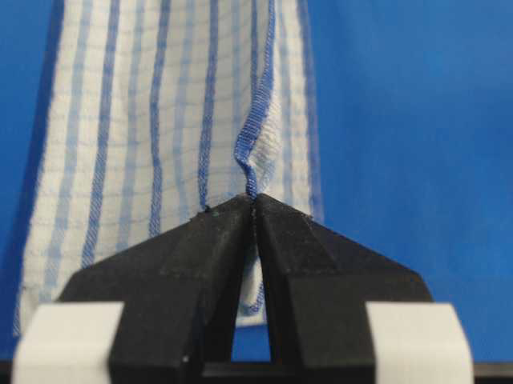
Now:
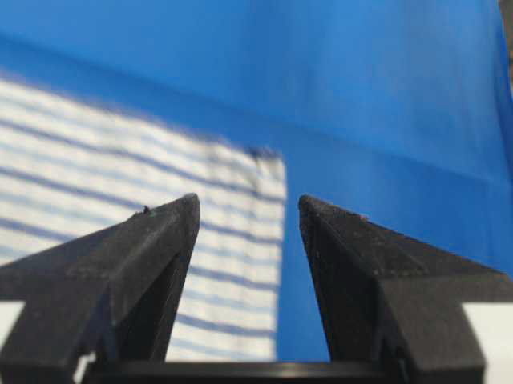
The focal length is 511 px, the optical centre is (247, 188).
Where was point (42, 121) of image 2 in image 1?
out of view
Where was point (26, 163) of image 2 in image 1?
out of view
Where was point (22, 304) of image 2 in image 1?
on the gripper
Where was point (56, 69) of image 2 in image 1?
out of view
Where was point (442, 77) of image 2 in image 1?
out of view
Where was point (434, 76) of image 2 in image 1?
out of view
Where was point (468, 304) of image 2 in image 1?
on the gripper
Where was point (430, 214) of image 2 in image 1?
out of view
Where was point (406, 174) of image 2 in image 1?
out of view
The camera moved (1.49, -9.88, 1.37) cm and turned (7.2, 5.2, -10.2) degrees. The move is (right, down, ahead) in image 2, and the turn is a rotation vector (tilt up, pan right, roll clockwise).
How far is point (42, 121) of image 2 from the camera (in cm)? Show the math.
Same point in image 1: out of view, so can't triangulate
Estimated depth ≈ 28.1 cm
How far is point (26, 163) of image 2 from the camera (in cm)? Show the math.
Same point in image 1: out of view, so can't triangulate
Estimated depth ≈ 26.8 cm
